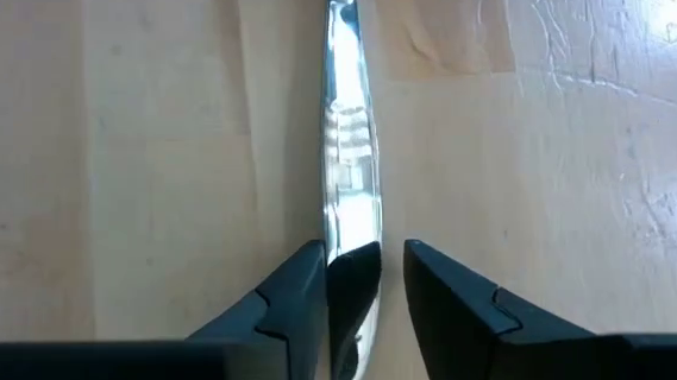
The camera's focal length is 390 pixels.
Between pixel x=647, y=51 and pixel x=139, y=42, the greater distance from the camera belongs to pixel x=647, y=51.
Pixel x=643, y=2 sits 131mm from the camera.
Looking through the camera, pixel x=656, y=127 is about 125mm away.
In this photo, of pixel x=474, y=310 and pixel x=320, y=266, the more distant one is pixel x=320, y=266.
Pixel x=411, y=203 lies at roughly 110mm from the camera.
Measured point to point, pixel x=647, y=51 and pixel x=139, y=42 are 159mm apart.
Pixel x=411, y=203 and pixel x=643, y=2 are 109mm apart.
